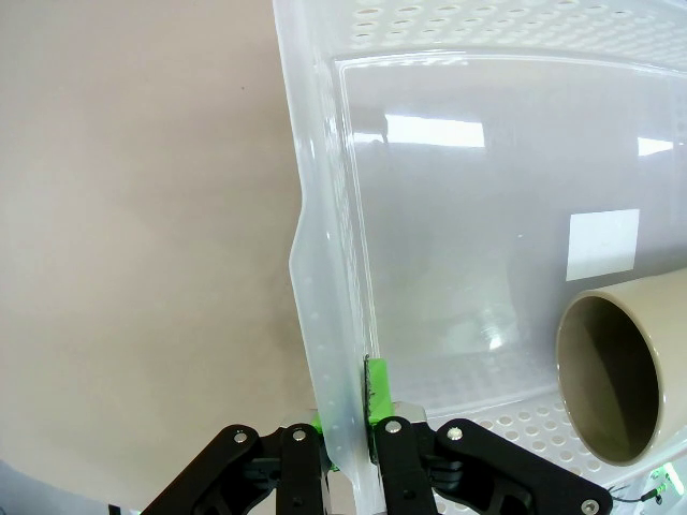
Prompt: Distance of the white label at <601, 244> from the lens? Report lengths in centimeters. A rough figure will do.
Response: 18cm.

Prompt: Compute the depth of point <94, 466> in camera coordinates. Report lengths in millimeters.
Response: 261mm.

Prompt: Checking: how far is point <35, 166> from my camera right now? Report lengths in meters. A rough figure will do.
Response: 0.18m.

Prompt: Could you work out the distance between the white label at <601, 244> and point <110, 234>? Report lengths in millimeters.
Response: 270mm.

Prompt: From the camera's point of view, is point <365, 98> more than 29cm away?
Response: No.

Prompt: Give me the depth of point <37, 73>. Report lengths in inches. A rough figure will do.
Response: 6in.

